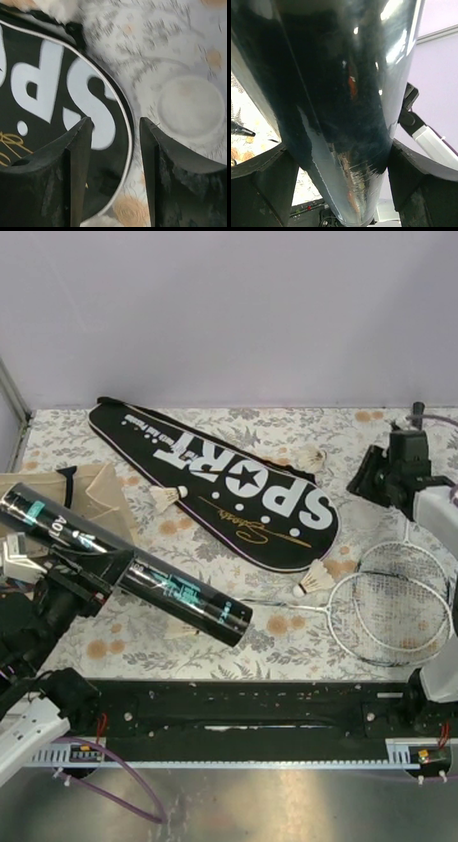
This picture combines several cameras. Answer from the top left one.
Robot self-check: advance 20 centimeters in gripper direction; still short of the black cover @ <19, 87>?
Answer:
no
How far should the hand move laterally to line up with the black cover @ <19, 87>? Report lengths in centimetres.
Answer:
13 centimeters to the left, roughly.
